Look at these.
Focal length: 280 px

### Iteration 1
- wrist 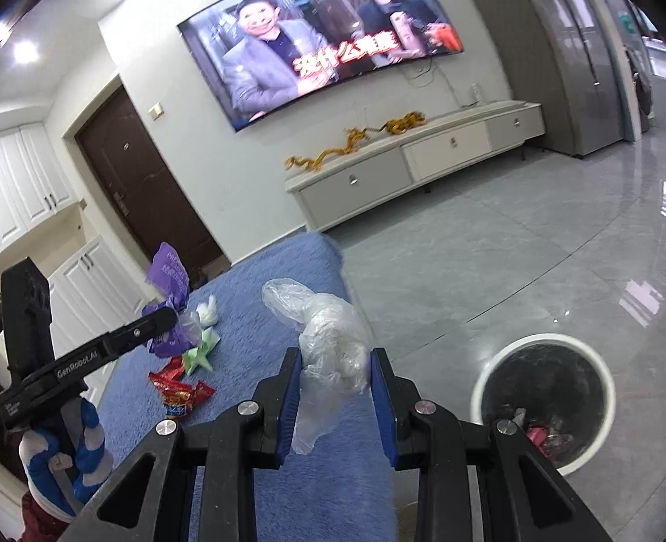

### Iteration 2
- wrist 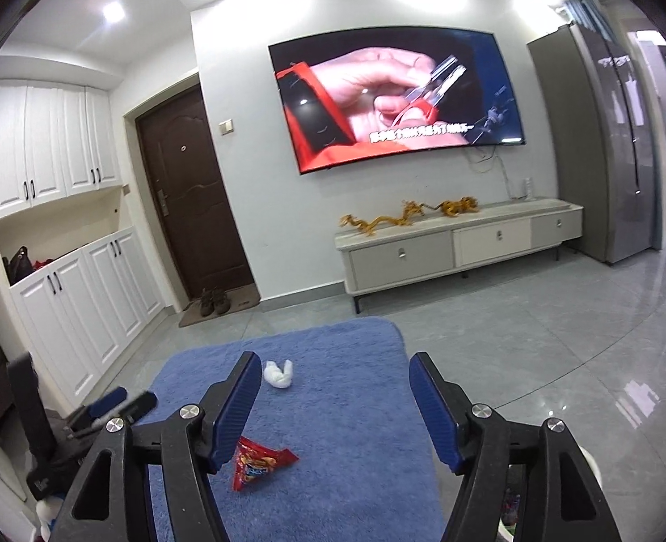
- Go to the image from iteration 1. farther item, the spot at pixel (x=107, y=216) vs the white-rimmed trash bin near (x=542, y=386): the spot at pixel (x=107, y=216)
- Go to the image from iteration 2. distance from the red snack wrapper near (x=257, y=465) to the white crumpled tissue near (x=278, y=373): 0.19m
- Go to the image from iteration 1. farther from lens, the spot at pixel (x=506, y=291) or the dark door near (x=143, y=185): the dark door near (x=143, y=185)
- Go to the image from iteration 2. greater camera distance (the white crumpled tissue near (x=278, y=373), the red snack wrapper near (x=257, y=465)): the white crumpled tissue
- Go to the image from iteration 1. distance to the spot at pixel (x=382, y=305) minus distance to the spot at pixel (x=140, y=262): -1.06m
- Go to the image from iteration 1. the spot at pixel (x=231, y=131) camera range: 1.37m
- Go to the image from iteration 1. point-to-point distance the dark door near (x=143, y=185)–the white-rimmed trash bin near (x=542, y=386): 2.74m
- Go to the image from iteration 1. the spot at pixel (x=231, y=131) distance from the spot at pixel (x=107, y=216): 1.49m
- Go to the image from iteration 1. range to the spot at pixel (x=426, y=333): 0.81m
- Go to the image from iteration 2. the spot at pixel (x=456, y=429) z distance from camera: 0.07m
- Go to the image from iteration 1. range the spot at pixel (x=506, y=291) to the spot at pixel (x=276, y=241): 1.39m
